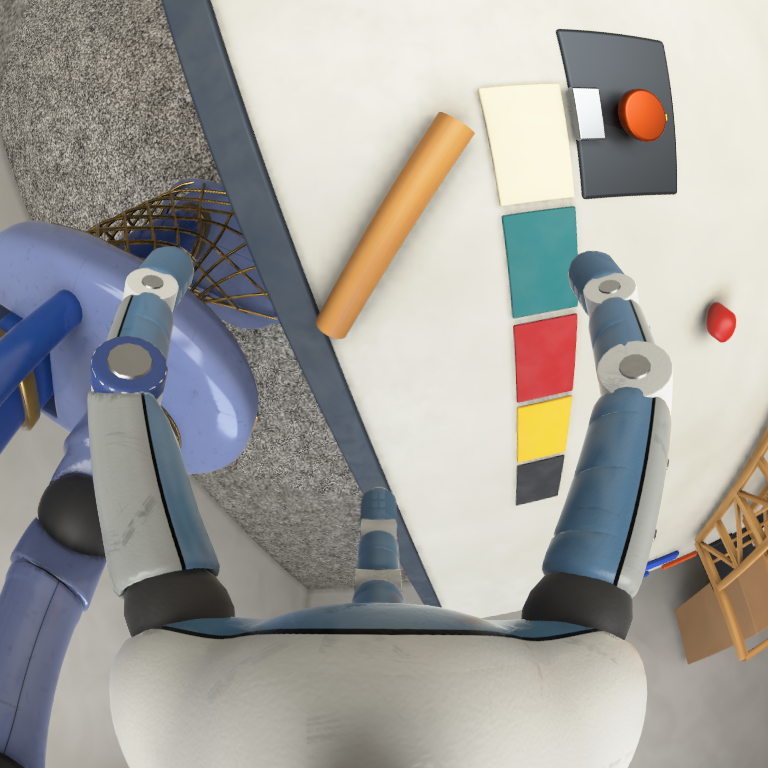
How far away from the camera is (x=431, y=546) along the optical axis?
2.557 feet

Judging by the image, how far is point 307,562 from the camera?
8.683ft

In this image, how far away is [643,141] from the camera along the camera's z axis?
26.1 cm

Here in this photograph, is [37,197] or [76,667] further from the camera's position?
[37,197]

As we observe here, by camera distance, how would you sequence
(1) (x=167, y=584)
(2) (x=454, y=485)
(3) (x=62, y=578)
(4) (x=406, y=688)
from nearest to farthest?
(4) (x=406, y=688) → (1) (x=167, y=584) → (3) (x=62, y=578) → (2) (x=454, y=485)

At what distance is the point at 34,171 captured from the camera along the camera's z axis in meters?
0.87

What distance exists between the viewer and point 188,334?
1.246 feet

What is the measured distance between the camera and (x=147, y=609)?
0.04 meters

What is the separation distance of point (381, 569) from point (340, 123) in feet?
1.21

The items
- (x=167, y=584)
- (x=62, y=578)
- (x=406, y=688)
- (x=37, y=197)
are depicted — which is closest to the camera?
(x=406, y=688)

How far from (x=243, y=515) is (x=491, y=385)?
7.286ft

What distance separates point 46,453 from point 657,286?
188.5 centimetres

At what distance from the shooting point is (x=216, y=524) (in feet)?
6.83

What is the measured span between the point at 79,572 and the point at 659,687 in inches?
130.42

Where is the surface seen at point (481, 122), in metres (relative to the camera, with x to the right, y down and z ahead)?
(0.097, -0.260, 0.296)

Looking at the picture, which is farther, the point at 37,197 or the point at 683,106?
the point at 37,197

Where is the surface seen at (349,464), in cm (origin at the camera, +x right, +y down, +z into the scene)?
(-5.5, 12.9, 58.1)

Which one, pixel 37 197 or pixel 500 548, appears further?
pixel 37 197

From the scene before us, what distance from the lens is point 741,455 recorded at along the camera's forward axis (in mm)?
650

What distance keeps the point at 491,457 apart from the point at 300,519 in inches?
76.53

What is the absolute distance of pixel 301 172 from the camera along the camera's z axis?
0.33m

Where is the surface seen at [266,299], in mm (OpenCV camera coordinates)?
(-349, -251, 1044)

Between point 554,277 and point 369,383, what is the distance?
0.27 metres
